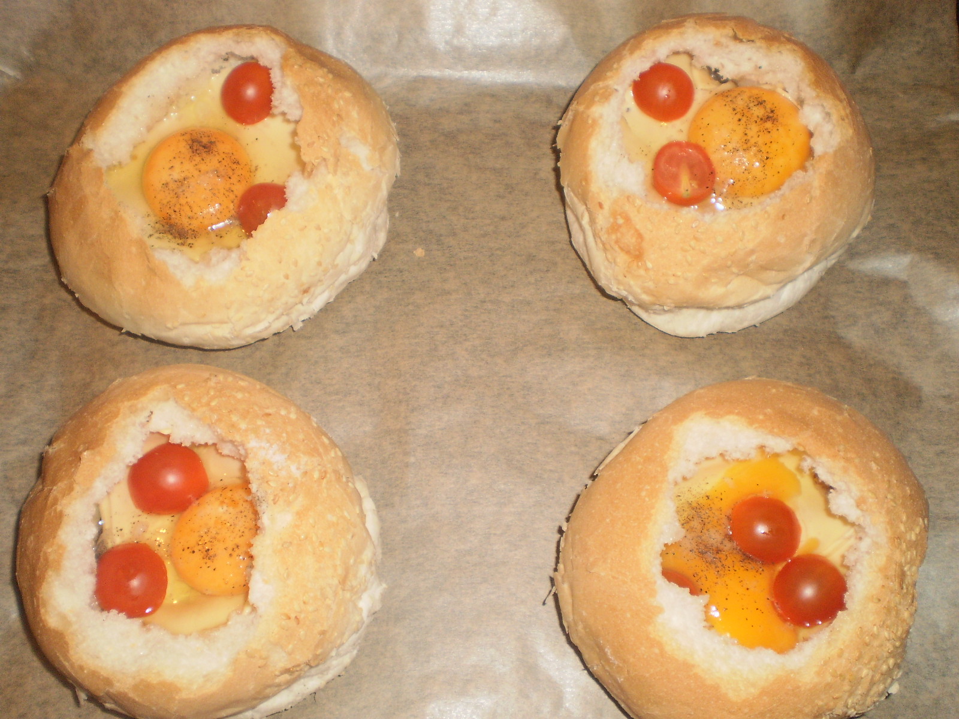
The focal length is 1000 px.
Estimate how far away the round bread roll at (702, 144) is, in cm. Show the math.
Edges: (704, 14), (704, 336)
Real size ≈ 11.5 cm
Size in pixels = 336 - 14 = 322 px
Distance from the camera = focal length × real size / size in pixels = 1000 × 11.5 / 322 = 35.7 cm
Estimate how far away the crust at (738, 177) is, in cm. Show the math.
Edges: (702, 14), (702, 336)
Real size ≈ 11.5 cm
Size in pixels = 336 - 14 = 322 px
Distance from the camera = focal length × real size / size in pixels = 1000 × 11.5 / 322 = 35.7 cm
